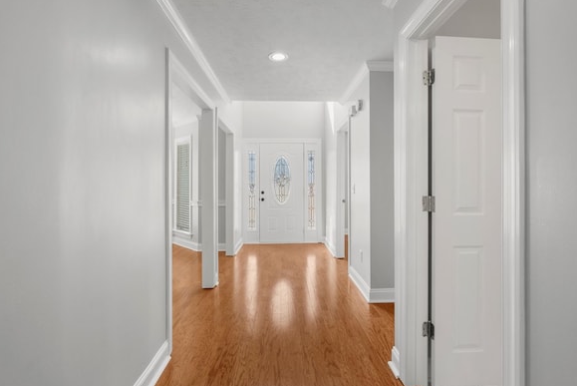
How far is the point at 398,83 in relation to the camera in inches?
85.7

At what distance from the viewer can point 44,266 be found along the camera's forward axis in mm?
1153

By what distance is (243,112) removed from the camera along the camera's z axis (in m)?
6.90

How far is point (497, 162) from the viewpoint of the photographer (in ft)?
6.54

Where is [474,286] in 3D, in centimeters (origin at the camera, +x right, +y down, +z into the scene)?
(107, 54, 200)

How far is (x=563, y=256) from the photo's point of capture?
967 millimetres

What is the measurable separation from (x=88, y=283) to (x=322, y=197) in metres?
5.83

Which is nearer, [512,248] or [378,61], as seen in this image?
[512,248]

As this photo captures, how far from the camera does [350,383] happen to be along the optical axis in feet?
6.86

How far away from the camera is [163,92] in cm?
233

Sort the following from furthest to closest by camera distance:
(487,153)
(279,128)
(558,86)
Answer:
(279,128)
(487,153)
(558,86)

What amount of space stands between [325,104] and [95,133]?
18.9 feet

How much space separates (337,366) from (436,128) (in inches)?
64.1

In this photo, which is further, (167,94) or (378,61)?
(378,61)

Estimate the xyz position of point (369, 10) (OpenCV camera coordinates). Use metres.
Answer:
(0.57, -1.28, 2.44)

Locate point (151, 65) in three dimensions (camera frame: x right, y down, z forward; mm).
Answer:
(-827, -773, 2120)

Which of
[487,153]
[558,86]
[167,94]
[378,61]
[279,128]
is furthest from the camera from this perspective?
[279,128]

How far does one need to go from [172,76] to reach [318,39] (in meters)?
1.22

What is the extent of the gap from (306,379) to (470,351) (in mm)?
979

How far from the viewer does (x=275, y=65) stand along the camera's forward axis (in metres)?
3.50

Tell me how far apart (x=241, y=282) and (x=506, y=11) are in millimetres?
3821

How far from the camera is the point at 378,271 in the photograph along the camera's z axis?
3.60m

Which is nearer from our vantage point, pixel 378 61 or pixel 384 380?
pixel 384 380
